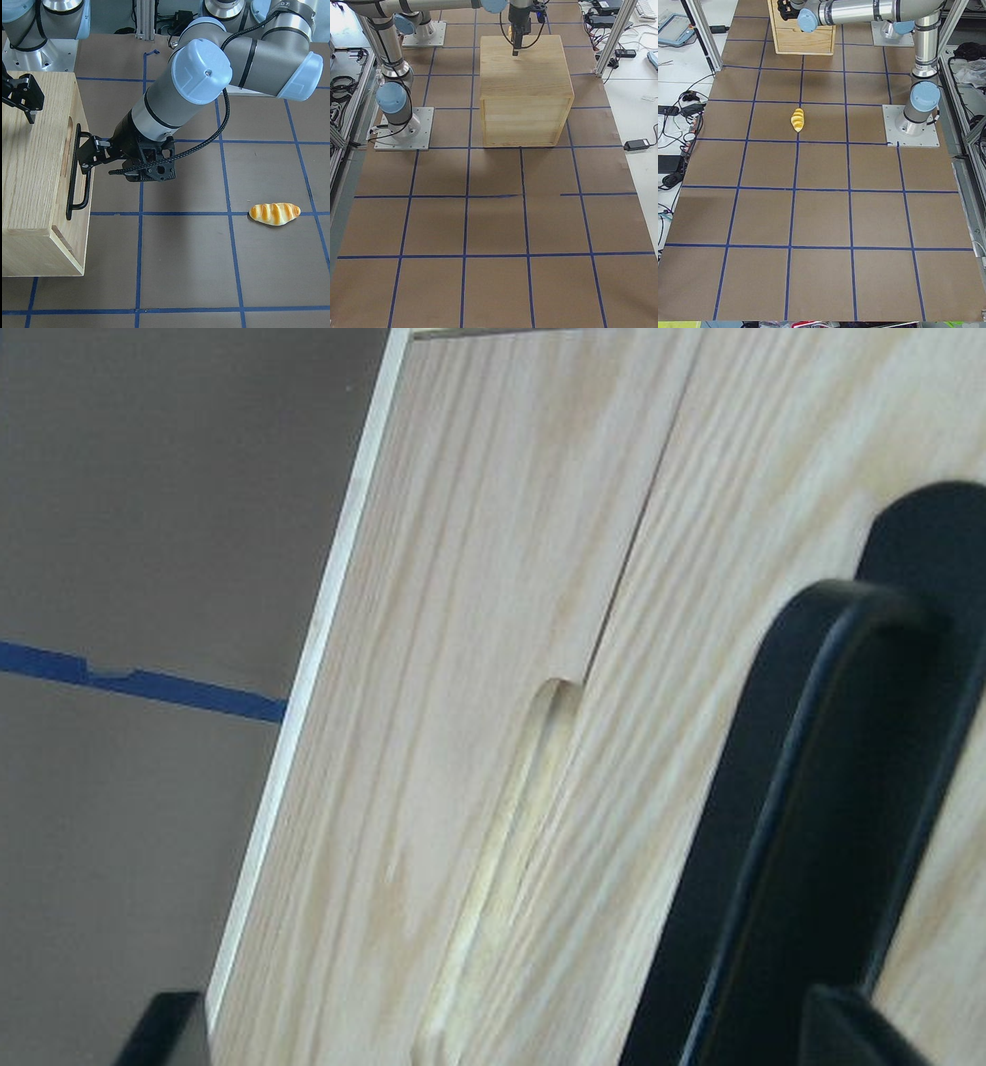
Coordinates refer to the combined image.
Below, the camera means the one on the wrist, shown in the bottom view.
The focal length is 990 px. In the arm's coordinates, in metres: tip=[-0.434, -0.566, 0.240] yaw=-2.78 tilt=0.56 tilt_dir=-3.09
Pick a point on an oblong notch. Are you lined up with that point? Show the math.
Oblong notch: pixel (501, 890)
Spot straight below the gripper: (133, 682)
Offset right in the image ≈ 0.050 m
Offset up in the image ≈ -0.024 m
Image right, in the arm's axes = (cos(yaw), sin(yaw)) = (cos(-2.78), sin(-2.78)) = (-0.935, -0.354)
Image up, in the arm's axes = (-sin(yaw), cos(yaw)) = (0.354, -0.935)
Move = offset right × image right + offset up × image up = 0.050 × (-0.935, -0.354) + (-0.024) × (0.354, -0.935) = (-0.055, 0.005) m
New position = tip + move = (-0.434, -0.566) + (-0.055, 0.005) = (-0.489, -0.561) m
Length of the move = √((-0.055)² + 0.005²) = 0.055 m
Lined up (within 0.02 m)? 0.055 ≥ 0.02, so no
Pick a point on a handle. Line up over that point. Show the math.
Handle: pixel (753, 950)
Spot straight below the gripper: (133, 682)
Offset right in the image ≈ 0.031 m
Offset up in the image ≈ 0.014 m (as if seen from straight overhead; perspective puts the point's pixel below the landing spot)
Image right, in the arm's axes = (cos(yaw), sin(yaw)) = (cos(-2.78), sin(-2.78)) = (-0.935, -0.354)
Image up, in the arm's axes = (-sin(yaw), cos(yaw)) = (0.354, -0.935)
Move = offset right × image right + offset up × image up = 0.031 × (-0.935, -0.354) + 0.014 × (0.354, -0.935) = (-0.024, -0.024) m
New position = tip + move = (-0.434, -0.566) + (-0.024, -0.024) = (-0.458, -0.590) m
Length of the move = √((-0.024)² + (-0.024)²) = 0.034 m
Lined up already (within 0.02 m)? 0.034 ≥ 0.02, so no
